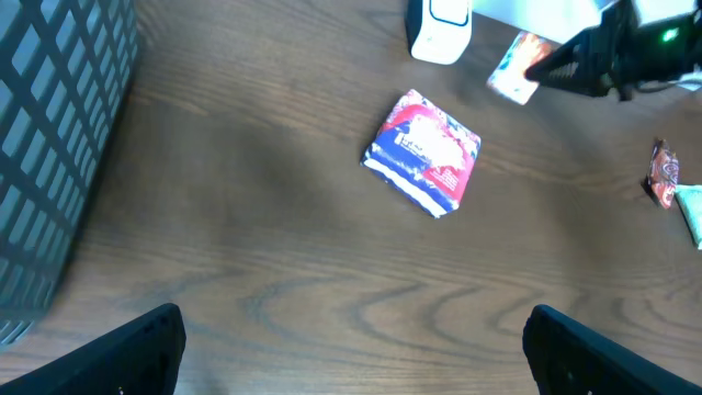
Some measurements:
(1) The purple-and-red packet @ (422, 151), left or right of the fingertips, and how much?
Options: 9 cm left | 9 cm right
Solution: 9 cm right
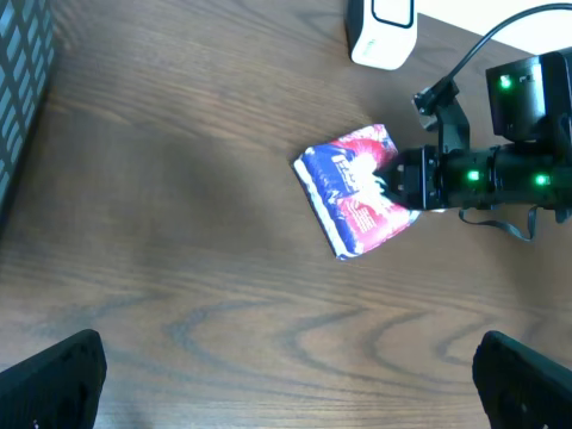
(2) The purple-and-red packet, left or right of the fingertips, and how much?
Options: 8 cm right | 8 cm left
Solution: 8 cm right
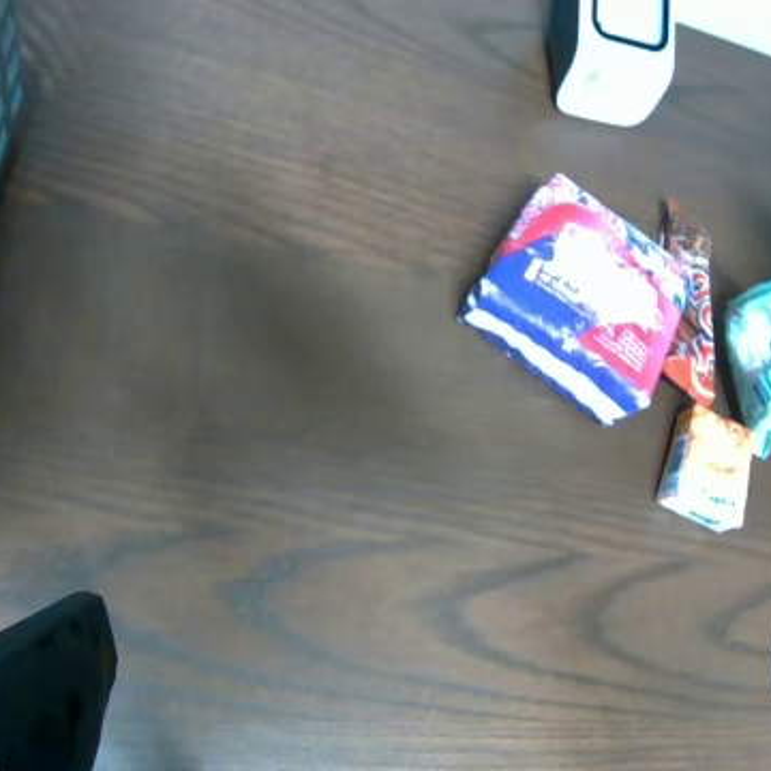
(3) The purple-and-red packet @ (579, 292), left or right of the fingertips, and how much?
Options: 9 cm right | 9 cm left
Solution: 9 cm right
